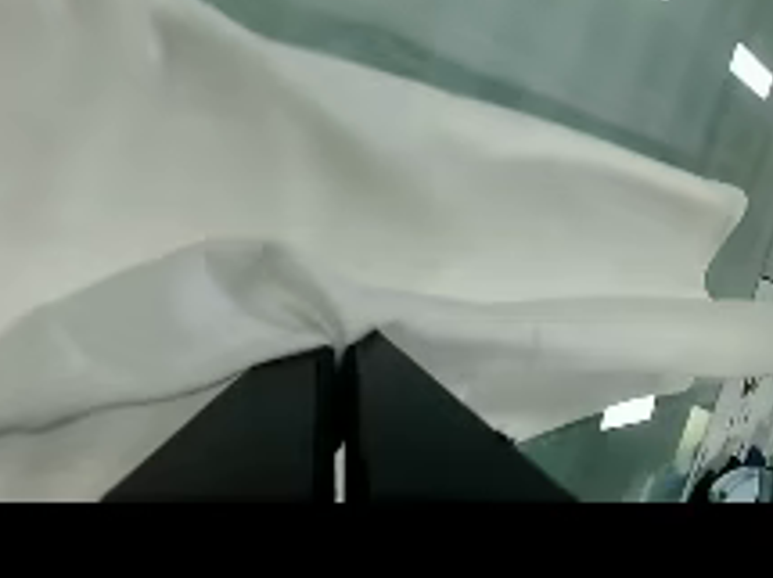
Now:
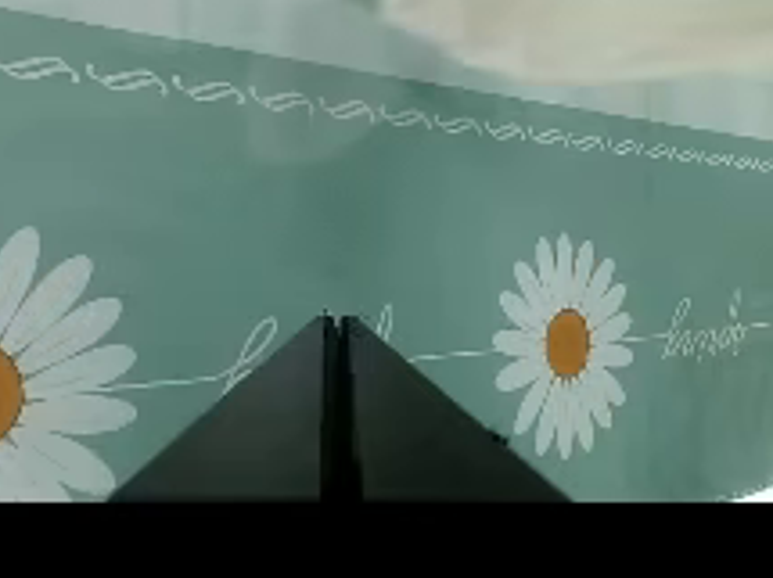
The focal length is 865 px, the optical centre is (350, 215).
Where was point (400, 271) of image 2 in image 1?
out of view
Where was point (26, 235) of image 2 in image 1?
out of view
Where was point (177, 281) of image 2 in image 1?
out of view
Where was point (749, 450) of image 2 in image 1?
out of view
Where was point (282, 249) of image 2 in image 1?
out of view
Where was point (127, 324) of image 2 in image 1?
out of view
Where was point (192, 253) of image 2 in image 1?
out of view
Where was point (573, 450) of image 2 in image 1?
out of view
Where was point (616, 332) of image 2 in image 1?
out of view
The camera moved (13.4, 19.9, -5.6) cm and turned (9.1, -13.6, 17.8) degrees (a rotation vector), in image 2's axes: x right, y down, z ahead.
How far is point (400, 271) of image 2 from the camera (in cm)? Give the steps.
Same point in image 1: out of view, so can't triangulate
Depth ≈ 40.5 cm
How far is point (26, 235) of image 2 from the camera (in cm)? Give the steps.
Same point in image 1: out of view, so can't triangulate
Depth ≈ 29.7 cm
